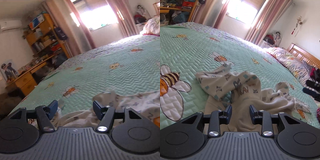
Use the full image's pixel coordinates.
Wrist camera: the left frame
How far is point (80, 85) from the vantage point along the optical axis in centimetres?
54.8

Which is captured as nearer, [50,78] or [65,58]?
[50,78]

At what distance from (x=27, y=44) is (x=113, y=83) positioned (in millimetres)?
2851

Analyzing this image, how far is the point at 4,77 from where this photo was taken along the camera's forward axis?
1.528 m

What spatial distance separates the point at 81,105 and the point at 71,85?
0.854 ft

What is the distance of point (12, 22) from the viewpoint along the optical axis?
1.694 meters

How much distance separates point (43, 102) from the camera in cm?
57.0

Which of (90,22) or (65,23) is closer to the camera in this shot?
(65,23)

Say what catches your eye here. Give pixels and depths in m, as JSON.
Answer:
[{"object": "rumpled strip shows", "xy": [149, 102], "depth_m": 0.216}]

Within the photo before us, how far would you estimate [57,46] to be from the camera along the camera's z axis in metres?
2.274

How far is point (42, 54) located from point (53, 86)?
7.022ft

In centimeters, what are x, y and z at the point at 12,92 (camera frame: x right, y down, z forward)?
(-115.4, 21.3, 127.1)

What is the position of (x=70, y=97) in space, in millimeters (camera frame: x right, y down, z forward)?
(-49, 91, 473)

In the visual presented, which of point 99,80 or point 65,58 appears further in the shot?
point 65,58

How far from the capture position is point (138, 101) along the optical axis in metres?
0.245

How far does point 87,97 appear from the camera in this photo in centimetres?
40.7

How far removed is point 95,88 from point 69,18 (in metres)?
2.420

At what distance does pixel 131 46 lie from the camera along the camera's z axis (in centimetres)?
79.4
